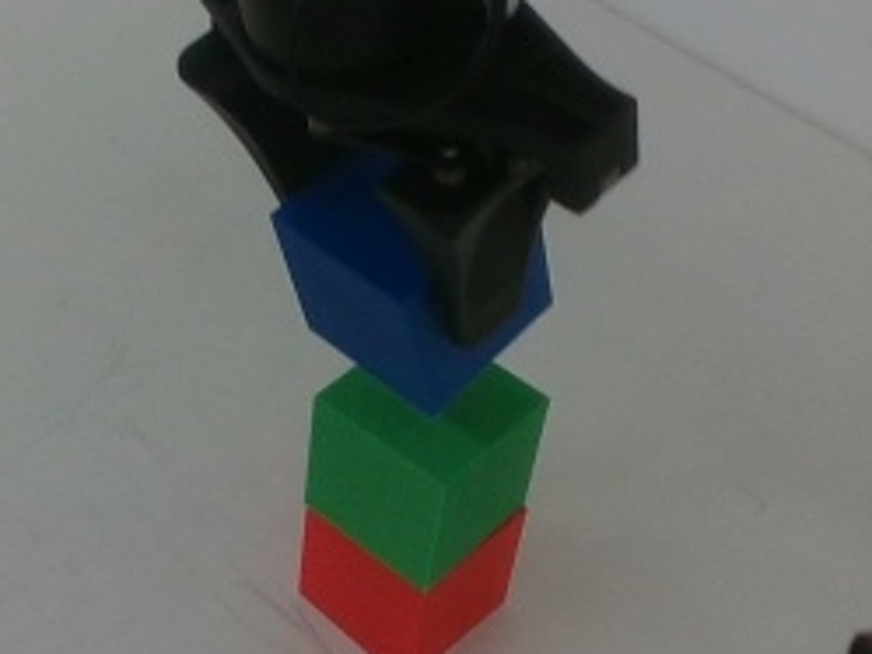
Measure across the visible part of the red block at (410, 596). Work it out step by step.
True span ≈ 6.5 cm
Edges: (306, 596), (502, 596)
Apparent span = 502 − 306 = 196 px
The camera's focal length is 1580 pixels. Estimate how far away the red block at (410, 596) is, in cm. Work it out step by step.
Distance from the camera = focal length × true span / apparent span = 1580 × 6.5 / 196 = 52.4 cm
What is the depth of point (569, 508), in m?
0.573
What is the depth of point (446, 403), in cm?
42.6
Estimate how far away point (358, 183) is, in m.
0.408
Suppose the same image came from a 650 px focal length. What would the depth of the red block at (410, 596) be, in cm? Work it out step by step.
Distance from the camera = focal length × true span / apparent span = 650 × 6.5 / 196 = 21.6 cm
